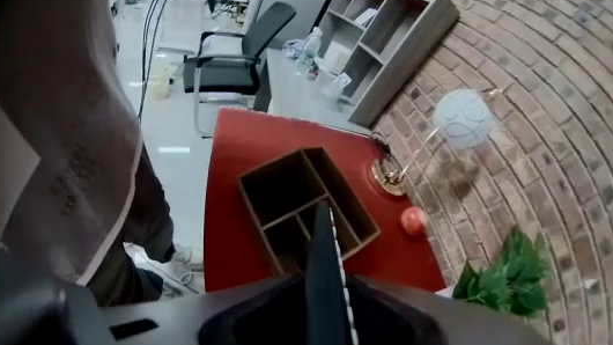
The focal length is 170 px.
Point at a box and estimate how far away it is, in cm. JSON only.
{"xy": [281, 192], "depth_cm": 36.6}
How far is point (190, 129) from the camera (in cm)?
122.2
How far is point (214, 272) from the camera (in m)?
0.24
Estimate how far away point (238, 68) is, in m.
1.07
